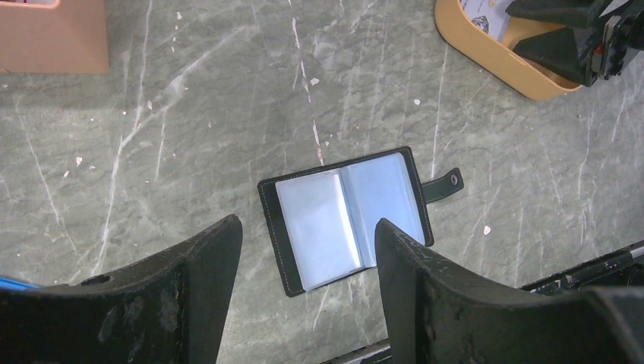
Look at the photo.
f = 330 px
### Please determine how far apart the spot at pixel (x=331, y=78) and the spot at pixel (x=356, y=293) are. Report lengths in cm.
About 20.7 cm

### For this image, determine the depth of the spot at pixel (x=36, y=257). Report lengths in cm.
About 23.5 cm

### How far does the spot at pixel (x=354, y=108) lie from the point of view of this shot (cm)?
About 32.1 cm

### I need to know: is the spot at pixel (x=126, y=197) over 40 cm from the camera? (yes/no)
No

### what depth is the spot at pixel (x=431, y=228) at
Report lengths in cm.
About 33.6 cm

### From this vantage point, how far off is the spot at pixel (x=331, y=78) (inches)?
About 12.5 in

